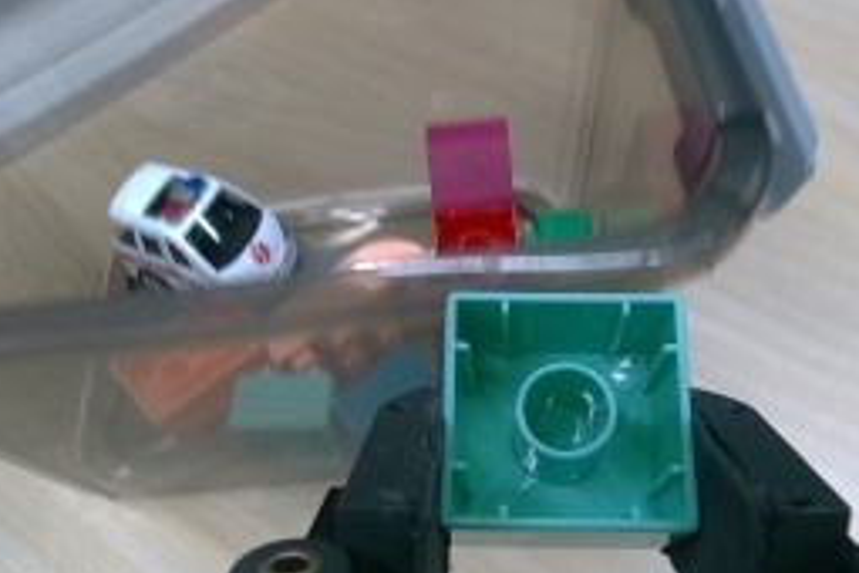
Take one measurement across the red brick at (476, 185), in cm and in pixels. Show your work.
True size ≈ 3.0 cm
Edges: (432, 189), (510, 183)
Size in the image = √((510 − 432)² + (189 − 183)²) = 78 px
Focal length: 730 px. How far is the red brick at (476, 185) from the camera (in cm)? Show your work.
Distance from the camera = focal length × true size / size in the image = 730 × 3.0 / 78 = 28.1 cm
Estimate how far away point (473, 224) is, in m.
0.278
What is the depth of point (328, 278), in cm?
13.9
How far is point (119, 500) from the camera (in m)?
0.255
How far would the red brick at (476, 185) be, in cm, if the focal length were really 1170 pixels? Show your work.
Distance from the camera = focal length × true size / size in the image = 1170 × 3.0 / 78 = 45.0 cm
